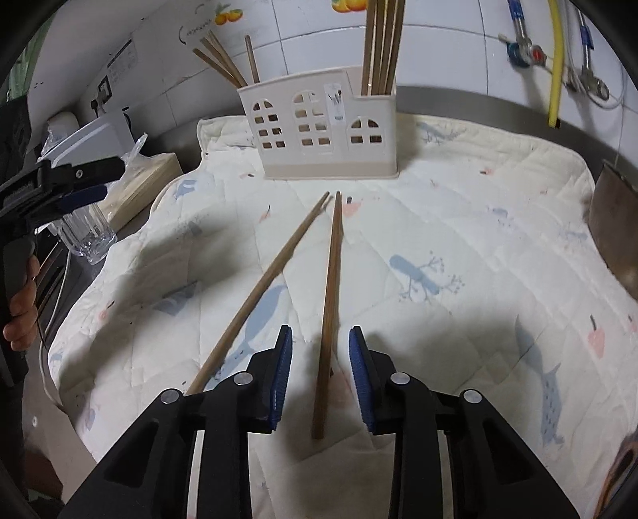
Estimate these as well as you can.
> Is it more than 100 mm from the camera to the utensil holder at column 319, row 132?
Yes.
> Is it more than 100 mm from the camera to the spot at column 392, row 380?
No.
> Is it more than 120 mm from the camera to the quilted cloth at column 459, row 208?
Yes.
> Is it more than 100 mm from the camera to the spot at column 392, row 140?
Yes.
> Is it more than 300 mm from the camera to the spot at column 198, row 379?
No.
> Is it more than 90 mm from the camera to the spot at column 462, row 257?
Yes.
